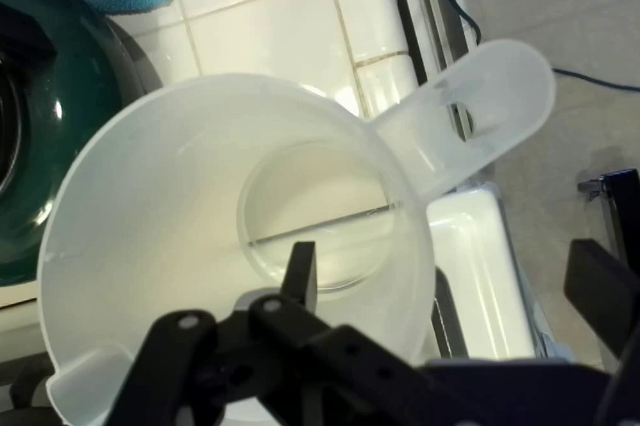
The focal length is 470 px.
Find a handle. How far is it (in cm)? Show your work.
Pixel: (498, 81)
Edges: (401, 162), (546, 61)
Span in pixels = sqrt((546 - 401)**2 + (162 - 61)**2) = 177 px
Real span ~ 5.1 cm
Distance from the camera = focal length * real span / span in pixels = 470 * 5.1 / 177 = 13.5 cm
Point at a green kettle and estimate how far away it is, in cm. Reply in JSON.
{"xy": [40, 74], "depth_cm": 27.1}
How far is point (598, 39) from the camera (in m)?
1.202
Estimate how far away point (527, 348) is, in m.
0.337
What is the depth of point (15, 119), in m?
0.265
